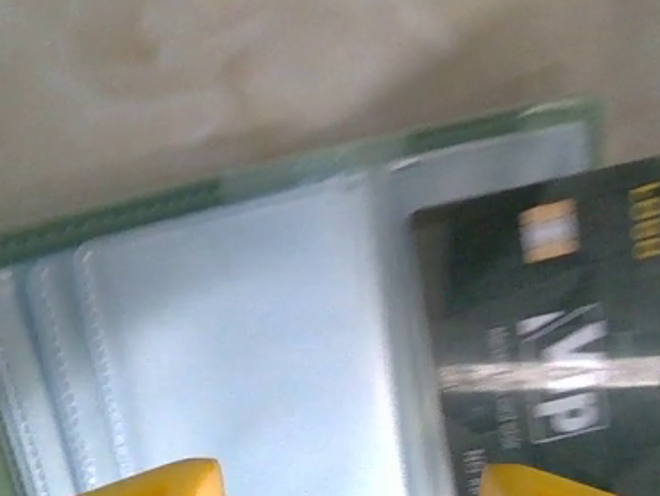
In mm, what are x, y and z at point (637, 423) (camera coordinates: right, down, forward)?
(67, 38, 151)

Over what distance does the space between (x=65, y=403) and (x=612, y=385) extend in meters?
0.11

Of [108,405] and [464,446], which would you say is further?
[464,446]

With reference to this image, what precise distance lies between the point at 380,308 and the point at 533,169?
0.05m

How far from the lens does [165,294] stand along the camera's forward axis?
0.12m

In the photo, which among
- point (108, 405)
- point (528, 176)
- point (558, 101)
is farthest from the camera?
point (558, 101)

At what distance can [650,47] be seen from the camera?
19.9 centimetres

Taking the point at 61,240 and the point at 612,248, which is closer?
the point at 61,240

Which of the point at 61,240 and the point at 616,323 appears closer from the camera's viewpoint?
the point at 61,240

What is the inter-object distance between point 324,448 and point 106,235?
59 mm

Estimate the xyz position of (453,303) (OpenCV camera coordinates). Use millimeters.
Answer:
(24, 11, 139)

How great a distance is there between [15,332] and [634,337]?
0.385ft

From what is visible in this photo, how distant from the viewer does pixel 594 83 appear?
0.19 metres

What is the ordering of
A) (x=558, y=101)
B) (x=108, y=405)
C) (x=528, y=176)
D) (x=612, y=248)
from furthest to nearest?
(x=558, y=101) > (x=528, y=176) > (x=612, y=248) > (x=108, y=405)

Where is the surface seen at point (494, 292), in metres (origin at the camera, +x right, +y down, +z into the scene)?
(0.033, 0.009, 0.139)

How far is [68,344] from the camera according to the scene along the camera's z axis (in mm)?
110

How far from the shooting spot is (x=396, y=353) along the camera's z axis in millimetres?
146

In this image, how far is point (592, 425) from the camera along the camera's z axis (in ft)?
0.49

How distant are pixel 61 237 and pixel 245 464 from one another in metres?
0.05

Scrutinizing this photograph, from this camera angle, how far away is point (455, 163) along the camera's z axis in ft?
0.49

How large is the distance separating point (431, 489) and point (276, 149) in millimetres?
82

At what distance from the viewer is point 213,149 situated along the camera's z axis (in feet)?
0.44

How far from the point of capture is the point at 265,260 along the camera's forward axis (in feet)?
0.41
